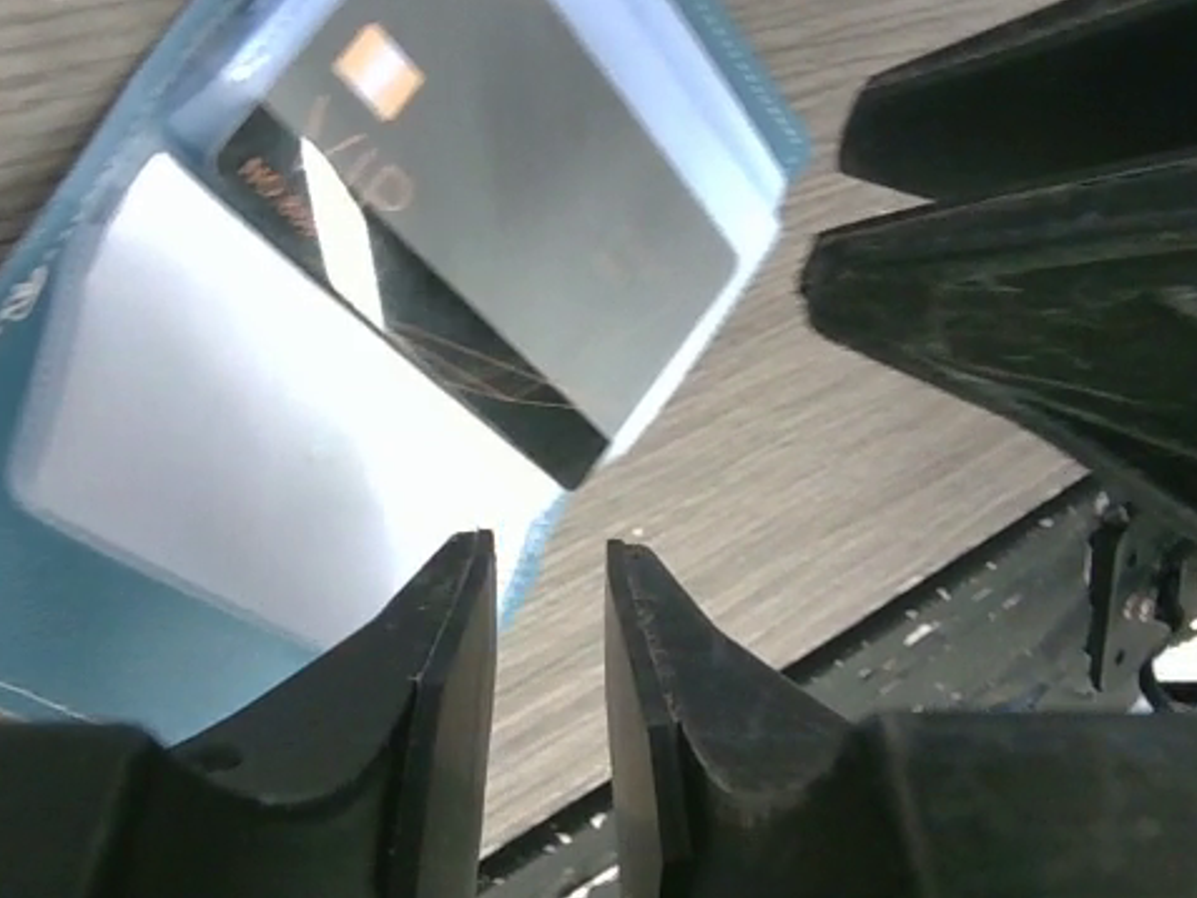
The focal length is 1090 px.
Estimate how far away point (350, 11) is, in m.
0.146
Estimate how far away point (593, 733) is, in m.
0.238
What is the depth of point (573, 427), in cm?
18.9
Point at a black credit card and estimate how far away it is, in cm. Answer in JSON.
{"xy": [450, 169], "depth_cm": 16.1}
